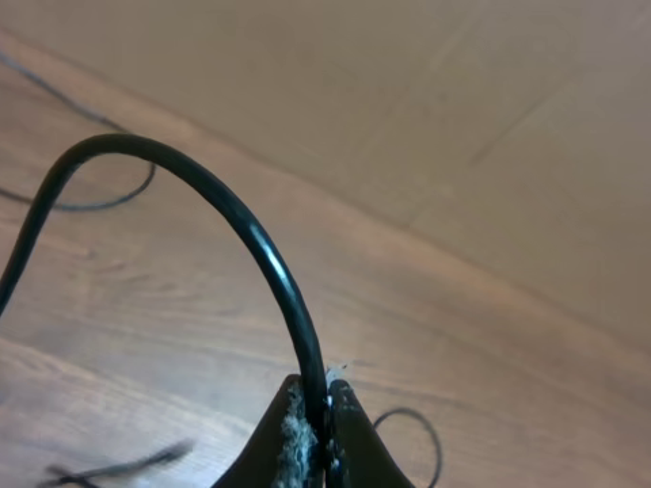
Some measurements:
**Question:** Which is nearer to us in this shot, the surface at <313, 414> or the surface at <586, 324>?
**Answer:** surface at <313, 414>

**Question:** Which is nearer to us in this shot, the surface at <510, 95> or the surface at <322, 430>?
**Answer:** surface at <322, 430>

**Question:** Which is nearer to us in this shot, the surface at <209, 53> or the surface at <372, 185>?
**Answer:** surface at <209, 53>

